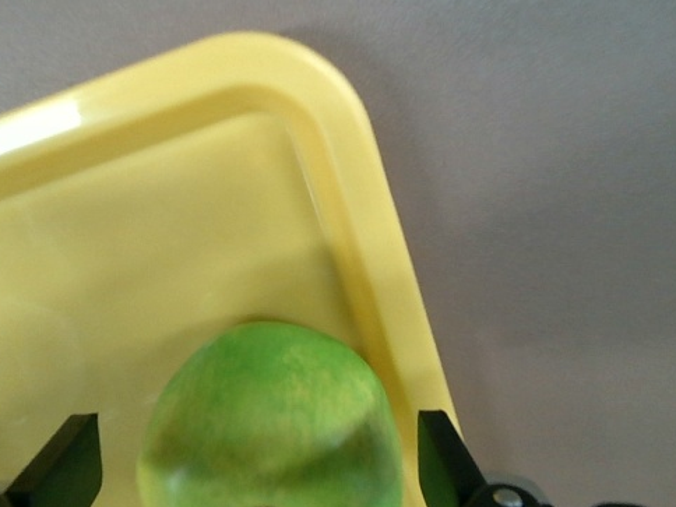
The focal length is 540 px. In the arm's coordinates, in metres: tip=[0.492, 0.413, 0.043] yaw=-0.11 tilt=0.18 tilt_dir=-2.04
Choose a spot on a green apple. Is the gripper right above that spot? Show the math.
Green apple: at (271, 442)
Where the gripper would land: (259, 422)
Offset right in the picture ≈ 0.006 m
Offset up in the picture ≈ 0.010 m, after correcting for the viewing angle (in raw pixels, the point is below the landing spot)
Picture right, in the arm's axes = (cos(yaw), sin(yaw)) = (cos(-0.11), sin(-0.11)) = (0.994, -0.110)
Picture up, in the arm's axes = (-sin(yaw), cos(yaw)) = (0.110, 0.994)
Move = offset right * picture right + offset up * picture up = 0.006 * (0.994, -0.110) + 0.010 * (0.110, 0.994) = (0.007, 0.009) m
Target = tip + move = (0.492, 0.413) + (0.007, 0.009) = (0.499, 0.422) m
Length of the move = sqrt(0.007^2 + 0.009^2) = 0.011 m
Lined up (within 0.02 m)? 0.011 < 0.02, so yes
